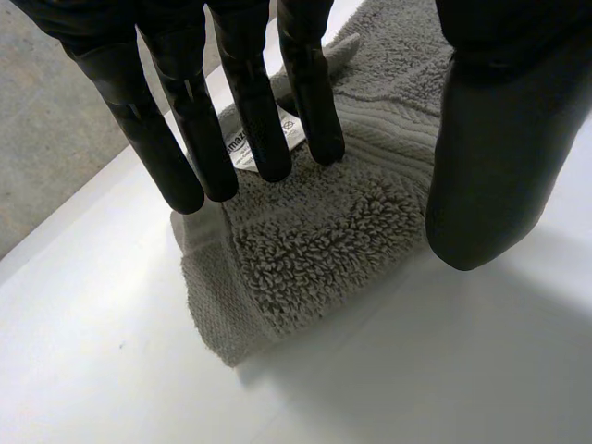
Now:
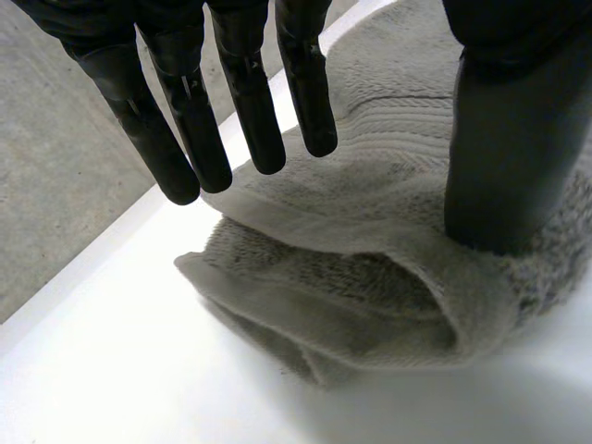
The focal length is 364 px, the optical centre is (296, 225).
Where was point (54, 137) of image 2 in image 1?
out of view
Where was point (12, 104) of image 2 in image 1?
out of view
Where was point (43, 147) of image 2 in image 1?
out of view
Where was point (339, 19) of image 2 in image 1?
out of view
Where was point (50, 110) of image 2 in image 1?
out of view
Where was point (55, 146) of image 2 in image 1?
out of view
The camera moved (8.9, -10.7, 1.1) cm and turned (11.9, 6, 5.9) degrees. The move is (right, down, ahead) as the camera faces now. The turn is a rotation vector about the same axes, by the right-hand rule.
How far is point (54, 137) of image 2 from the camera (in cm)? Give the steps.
Same point in image 1: out of view, so can't triangulate
Depth by eye ≈ 53.4 cm
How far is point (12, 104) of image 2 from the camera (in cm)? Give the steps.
Same point in image 1: out of view, so can't triangulate
Depth by eye ≈ 50.2 cm
